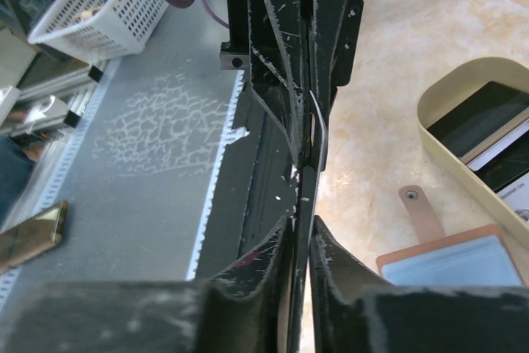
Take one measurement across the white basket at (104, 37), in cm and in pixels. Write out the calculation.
Actual size ≈ 26.0 cm
Edge pixels: (31, 31), (152, 31)
Size in pixels = 152 − 31 = 121 px
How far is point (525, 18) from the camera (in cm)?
33.9
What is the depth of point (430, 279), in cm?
25.1
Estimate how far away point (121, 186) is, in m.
0.481
